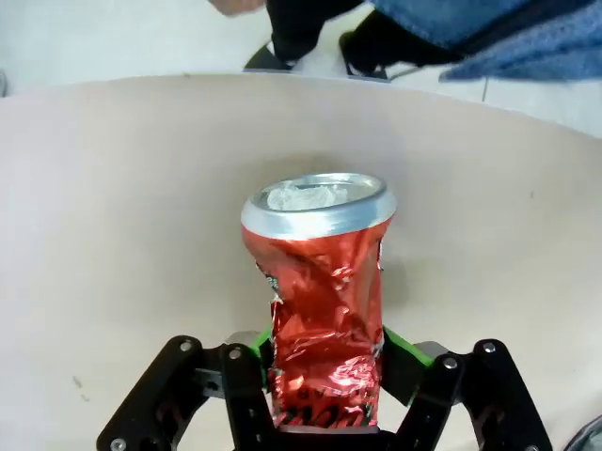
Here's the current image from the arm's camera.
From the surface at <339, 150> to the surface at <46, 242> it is 15.8 cm.
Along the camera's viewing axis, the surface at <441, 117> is 15.4 cm out.
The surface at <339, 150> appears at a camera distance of 15.3 cm.
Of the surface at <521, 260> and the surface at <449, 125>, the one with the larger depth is the surface at <521, 260>.
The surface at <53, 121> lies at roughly 13.0 cm from the camera.
